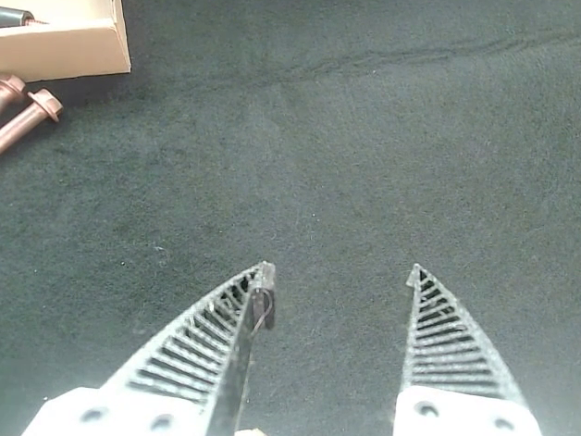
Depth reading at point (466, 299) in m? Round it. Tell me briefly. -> 0.27 m from the camera.
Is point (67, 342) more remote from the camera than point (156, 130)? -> no
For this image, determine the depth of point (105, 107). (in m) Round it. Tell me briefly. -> The depth is 0.27 m.
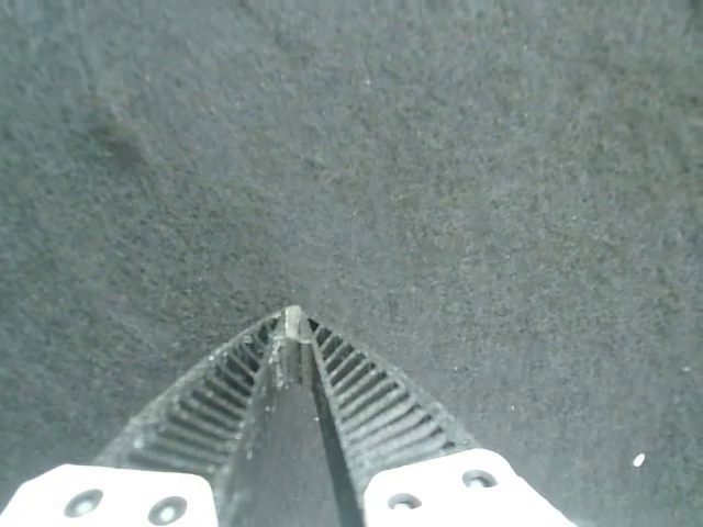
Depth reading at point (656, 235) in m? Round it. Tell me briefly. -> 0.16 m from the camera.
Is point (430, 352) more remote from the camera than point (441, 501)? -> yes
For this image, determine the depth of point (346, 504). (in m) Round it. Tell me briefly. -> The depth is 0.09 m.
